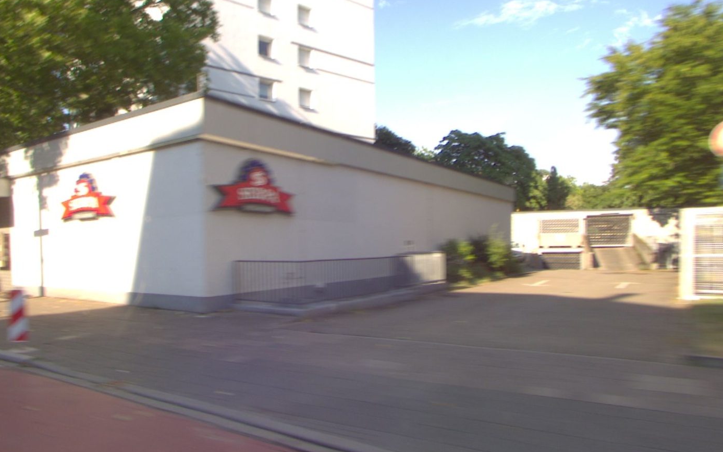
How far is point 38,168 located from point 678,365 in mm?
15601

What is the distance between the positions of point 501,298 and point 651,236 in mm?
23101

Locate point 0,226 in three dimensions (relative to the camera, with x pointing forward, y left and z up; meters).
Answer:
(15.76, 11.77, 0.01)

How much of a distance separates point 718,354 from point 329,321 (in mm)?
6042

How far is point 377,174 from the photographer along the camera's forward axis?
1672cm

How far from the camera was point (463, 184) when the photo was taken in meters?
22.8

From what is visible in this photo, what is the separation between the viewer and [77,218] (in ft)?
43.2

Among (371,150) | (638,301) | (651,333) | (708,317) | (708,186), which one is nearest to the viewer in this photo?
(651,333)

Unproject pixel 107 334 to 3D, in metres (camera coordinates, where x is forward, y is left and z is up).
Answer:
(8.32, 4.36, -1.78)

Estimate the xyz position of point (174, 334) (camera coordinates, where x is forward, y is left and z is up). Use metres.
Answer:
(8.44, 3.21, -1.78)

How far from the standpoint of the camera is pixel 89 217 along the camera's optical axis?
12.7 meters

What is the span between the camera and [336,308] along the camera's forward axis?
35.7ft

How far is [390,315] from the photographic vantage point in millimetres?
11131

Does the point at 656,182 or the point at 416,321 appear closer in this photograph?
the point at 416,321

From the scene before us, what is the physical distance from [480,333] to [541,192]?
206 ft

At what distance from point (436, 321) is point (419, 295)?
5705mm

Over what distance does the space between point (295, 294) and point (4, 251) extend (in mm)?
9768

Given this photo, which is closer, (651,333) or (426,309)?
(651,333)

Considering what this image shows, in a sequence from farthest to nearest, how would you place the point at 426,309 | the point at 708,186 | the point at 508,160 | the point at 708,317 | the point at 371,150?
the point at 508,160, the point at 708,186, the point at 371,150, the point at 426,309, the point at 708,317

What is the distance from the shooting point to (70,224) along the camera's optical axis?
13435 mm

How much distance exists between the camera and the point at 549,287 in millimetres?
19470

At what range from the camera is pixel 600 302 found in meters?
14.1

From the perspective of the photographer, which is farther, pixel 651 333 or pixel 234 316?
pixel 234 316
